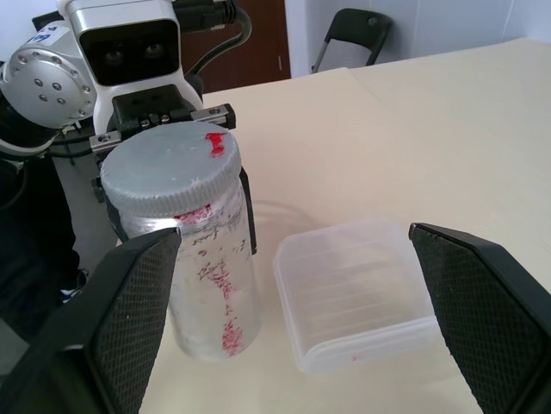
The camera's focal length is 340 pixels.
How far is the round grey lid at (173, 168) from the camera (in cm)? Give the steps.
Physical size ~ 4.8 cm
Opposite edges: (104, 188), (237, 151)
Apparent size = sqrt((237 - 104)**2 + (188 - 151)**2) = 138 px
Depth = focal length * physical size / apparent size = 340 * 4.8 / 138 = 11.8 cm
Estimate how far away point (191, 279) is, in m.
0.133
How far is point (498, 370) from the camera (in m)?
0.065
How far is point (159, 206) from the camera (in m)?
0.111
